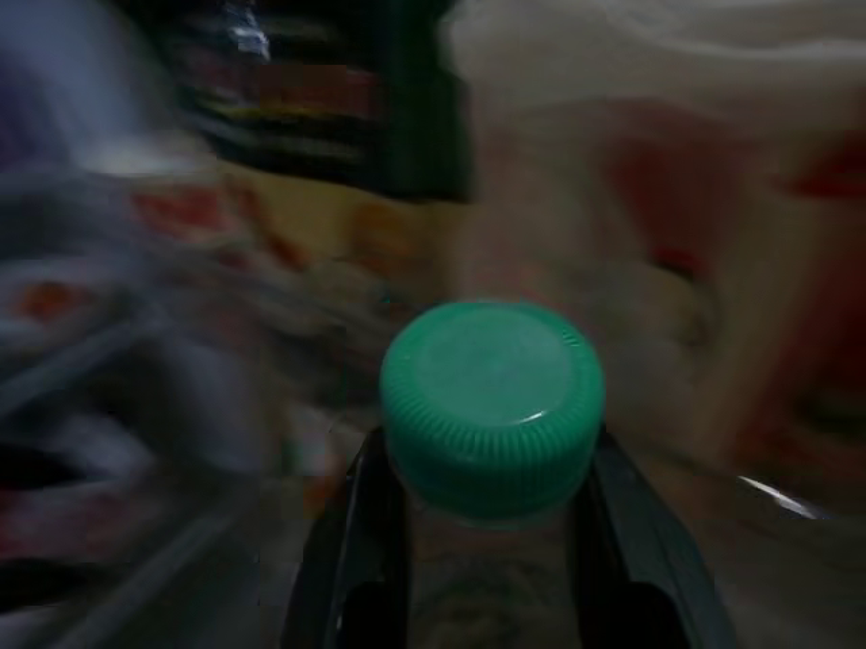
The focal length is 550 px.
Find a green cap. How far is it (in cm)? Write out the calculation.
Pixel: (494, 386)
Endpoints: (383, 412), (602, 412)
Size in pixels = 602 - 383 = 219 px
True size ≈ 2.9 cm
Distance from the camera = focal length * true size / size in pixels = 550 * 2.9 / 219 = 7.3 cm
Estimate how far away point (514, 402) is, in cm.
7.0
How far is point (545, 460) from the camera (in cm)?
6.7
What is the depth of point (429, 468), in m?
0.07
